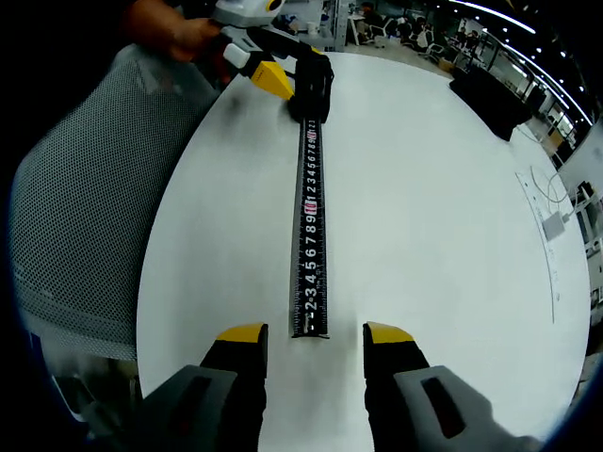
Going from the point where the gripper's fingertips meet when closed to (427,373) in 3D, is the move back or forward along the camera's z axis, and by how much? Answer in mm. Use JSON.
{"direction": "back", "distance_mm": 73}

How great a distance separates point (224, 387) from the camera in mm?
48

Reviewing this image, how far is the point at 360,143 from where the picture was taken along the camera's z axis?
0.705ft

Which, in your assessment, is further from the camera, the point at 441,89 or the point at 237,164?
the point at 441,89

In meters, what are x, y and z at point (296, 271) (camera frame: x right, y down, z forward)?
(-0.009, 0.029, 0.142)

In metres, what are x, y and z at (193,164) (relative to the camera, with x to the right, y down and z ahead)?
(-0.142, -0.083, 0.206)

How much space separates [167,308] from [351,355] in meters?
0.16

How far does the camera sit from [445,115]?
0.27 m

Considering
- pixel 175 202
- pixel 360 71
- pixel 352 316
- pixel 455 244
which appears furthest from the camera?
pixel 360 71

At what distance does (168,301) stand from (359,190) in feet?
0.69

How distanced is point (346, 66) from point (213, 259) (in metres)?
0.47

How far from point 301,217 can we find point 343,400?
0.499 feet

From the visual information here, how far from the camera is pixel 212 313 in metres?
0.14

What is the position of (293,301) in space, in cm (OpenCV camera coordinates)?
(-1.2, 5.3, 14.5)

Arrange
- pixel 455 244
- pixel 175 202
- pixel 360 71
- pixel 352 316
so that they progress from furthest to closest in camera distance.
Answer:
pixel 360 71 → pixel 175 202 → pixel 455 244 → pixel 352 316

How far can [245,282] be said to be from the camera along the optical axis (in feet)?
0.49

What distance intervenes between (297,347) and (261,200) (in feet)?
0.43

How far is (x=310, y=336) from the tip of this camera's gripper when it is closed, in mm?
14

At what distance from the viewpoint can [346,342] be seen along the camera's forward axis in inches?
5.18

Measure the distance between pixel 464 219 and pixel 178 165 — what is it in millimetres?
350

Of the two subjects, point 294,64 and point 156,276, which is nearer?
point 156,276

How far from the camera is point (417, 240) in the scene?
0.17 metres

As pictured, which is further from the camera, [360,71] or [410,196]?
[360,71]

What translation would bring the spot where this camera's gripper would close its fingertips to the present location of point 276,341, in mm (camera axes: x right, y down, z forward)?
(-28, 20, 7)

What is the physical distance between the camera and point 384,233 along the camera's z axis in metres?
0.17

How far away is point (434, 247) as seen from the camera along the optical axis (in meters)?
0.16

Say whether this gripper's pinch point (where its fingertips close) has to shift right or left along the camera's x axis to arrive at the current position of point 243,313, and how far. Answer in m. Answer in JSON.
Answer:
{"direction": "left", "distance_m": 0.055}
